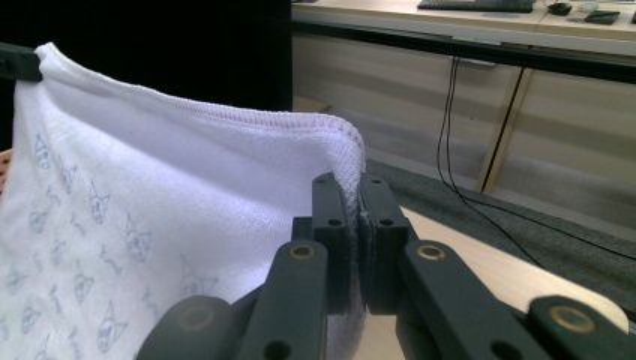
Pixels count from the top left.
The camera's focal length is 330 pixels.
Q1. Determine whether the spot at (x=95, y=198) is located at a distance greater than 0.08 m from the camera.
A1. yes

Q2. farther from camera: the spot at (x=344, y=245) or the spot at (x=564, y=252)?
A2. spot at (x=564, y=252)

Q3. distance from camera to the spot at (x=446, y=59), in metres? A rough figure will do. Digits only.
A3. 1.3

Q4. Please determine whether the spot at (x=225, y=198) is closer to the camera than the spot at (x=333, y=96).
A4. yes

